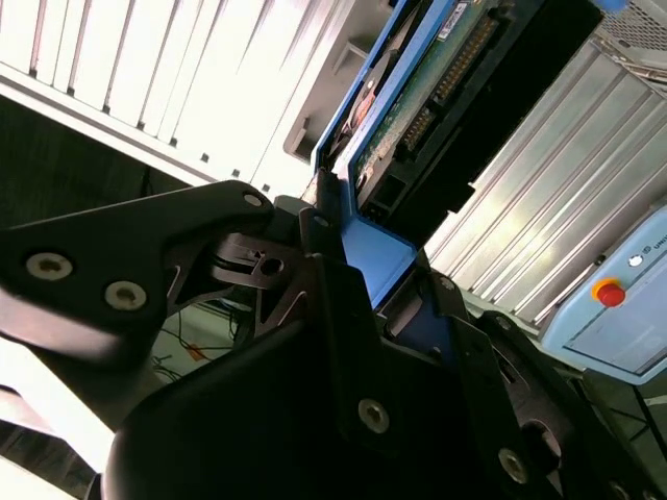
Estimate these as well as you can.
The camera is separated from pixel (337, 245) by 0.110 metres.
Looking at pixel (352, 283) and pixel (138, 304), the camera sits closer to pixel (138, 304).
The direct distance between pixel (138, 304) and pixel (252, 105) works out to 0.428 metres.
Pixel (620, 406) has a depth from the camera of 1.792 metres.
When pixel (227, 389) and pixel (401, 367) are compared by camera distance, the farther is pixel (401, 367).
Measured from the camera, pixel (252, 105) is 0.459 metres away.
